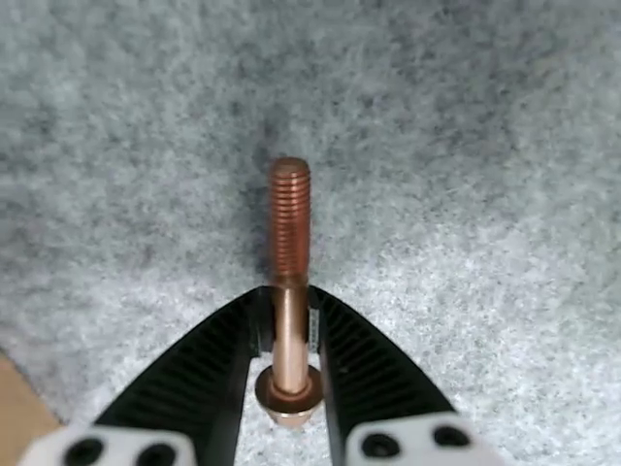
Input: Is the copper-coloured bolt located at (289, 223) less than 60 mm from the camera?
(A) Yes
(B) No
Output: (B)
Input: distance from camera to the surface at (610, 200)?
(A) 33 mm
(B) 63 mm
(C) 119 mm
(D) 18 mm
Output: (C)
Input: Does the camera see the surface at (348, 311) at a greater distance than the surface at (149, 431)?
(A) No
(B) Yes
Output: (B)
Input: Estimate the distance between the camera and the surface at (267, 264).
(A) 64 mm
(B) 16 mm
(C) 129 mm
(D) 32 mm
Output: (C)
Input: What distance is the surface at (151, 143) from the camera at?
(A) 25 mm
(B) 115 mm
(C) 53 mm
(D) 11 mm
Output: (B)
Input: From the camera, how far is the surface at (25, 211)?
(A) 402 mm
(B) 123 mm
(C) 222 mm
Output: (B)
